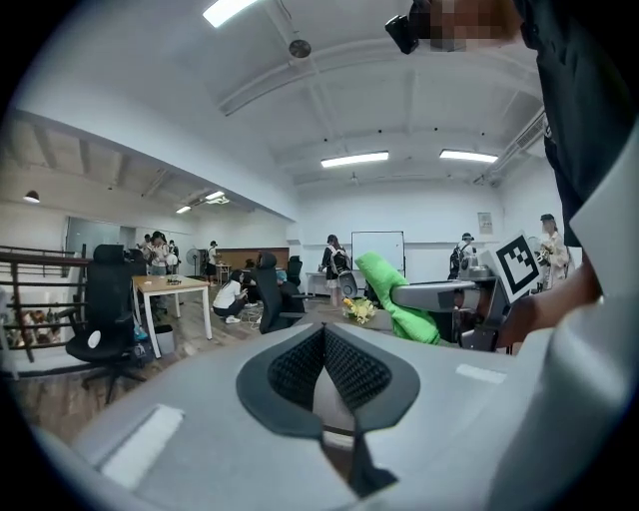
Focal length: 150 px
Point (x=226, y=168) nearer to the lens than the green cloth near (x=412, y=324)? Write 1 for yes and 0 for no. 0
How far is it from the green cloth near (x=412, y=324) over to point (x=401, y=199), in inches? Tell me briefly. The estimated distance from point (x=401, y=199) to the green cloth near (x=412, y=324) is 157.9 inches.
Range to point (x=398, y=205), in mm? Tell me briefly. The distance from the camera to point (x=398, y=205) is 3438 millimeters.
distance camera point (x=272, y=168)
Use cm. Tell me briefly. The distance from the camera to point (x=272, y=168) is 294.4 centimeters.
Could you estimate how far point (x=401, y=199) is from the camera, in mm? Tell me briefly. The z-distance from the camera to point (x=401, y=199) is 3415 millimeters.
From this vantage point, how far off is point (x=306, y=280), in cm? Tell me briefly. Point (x=306, y=280) sits 394.9 centimeters from the camera.
